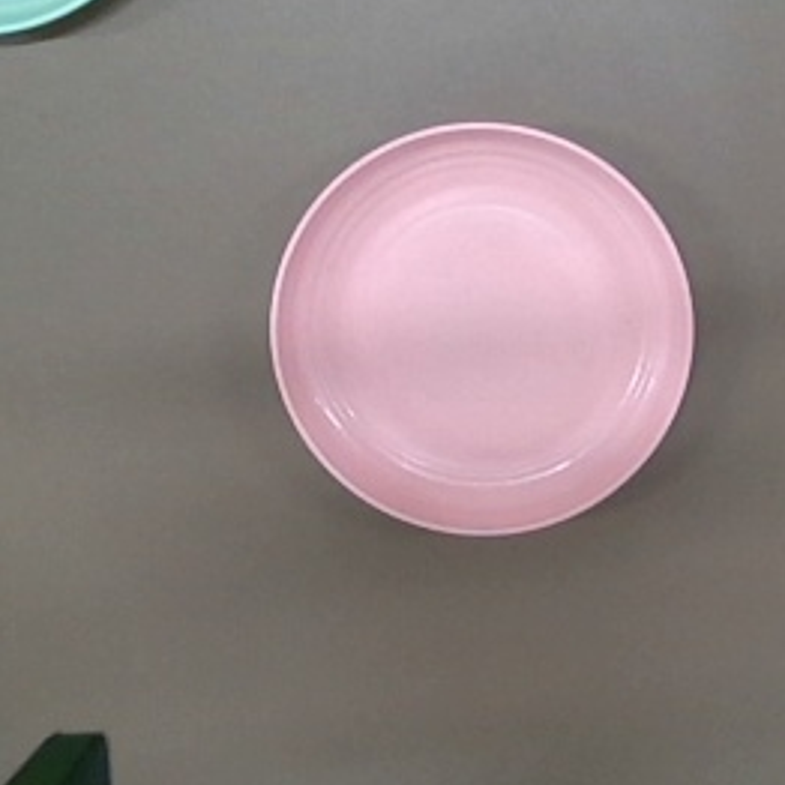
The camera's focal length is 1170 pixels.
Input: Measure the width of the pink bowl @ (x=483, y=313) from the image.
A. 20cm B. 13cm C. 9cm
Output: A
